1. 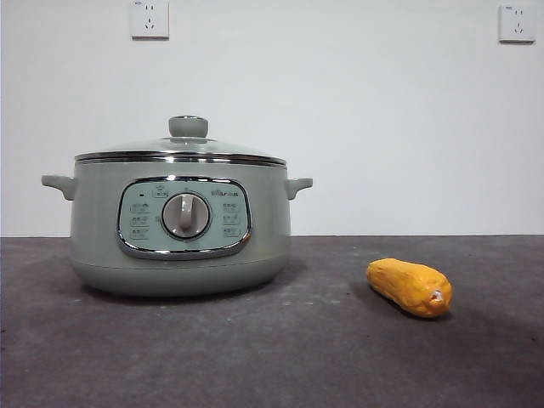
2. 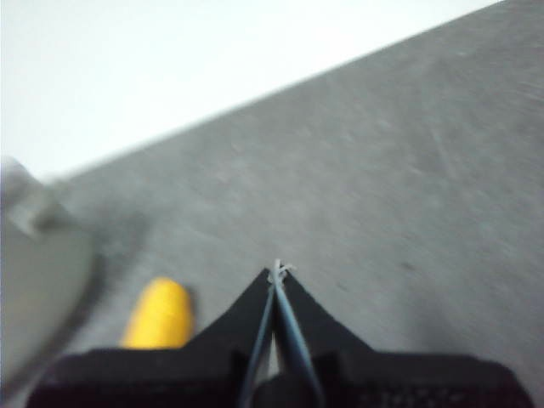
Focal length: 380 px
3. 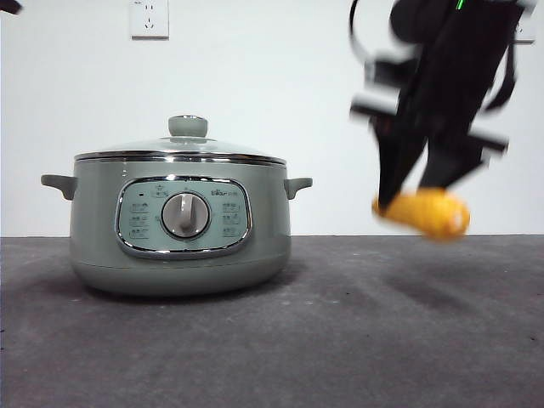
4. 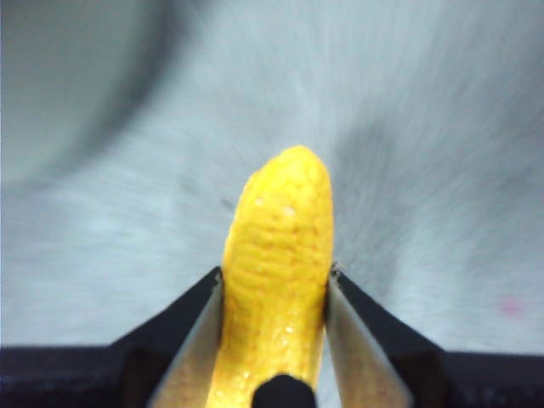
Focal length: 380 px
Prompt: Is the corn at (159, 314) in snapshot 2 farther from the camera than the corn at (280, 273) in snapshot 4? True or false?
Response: True.

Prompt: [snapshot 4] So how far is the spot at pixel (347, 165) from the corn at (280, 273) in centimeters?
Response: About 11.4 cm.

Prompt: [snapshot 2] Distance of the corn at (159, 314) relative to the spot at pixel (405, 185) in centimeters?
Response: About 25.0 cm.

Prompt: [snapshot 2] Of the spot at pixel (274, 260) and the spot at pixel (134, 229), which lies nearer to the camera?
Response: The spot at pixel (274, 260).

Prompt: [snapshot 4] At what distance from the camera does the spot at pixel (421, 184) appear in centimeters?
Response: About 20.4 cm.

